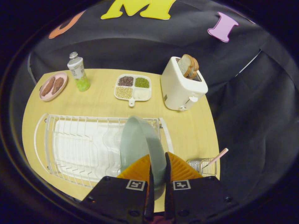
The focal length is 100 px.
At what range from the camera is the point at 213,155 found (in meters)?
0.35

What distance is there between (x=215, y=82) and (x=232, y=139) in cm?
57.4

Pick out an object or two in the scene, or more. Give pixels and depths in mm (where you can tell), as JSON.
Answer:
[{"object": "green-and-white bottle", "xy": [78, 71]}, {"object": "white toaster", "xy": [181, 87], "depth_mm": 304}, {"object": "pink checked handle", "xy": [218, 157], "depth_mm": 218}, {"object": "small wire basket", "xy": [203, 165]}, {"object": "pale green plate", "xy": [137, 143]}, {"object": "white wire dish rack", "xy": [83, 146]}]

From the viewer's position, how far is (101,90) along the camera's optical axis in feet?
1.34

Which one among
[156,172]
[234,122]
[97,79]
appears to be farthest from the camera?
[234,122]

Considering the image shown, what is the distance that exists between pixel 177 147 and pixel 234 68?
2.631 ft

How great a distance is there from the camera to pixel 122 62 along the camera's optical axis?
0.52 meters

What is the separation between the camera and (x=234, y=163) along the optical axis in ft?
1.46

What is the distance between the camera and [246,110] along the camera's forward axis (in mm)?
475

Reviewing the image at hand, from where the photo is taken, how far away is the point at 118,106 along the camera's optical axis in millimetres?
388

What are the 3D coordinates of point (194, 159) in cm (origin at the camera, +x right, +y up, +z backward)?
(16.0, -20.1, -29.9)

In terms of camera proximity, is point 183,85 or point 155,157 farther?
point 183,85

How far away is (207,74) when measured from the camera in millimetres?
625

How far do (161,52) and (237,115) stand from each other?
749 mm

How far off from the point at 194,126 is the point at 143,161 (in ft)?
1.20

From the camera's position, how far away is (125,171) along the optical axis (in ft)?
0.28

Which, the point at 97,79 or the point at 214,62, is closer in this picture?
the point at 97,79

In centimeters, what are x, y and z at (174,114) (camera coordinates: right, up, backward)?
(10.8, -1.1, -42.5)
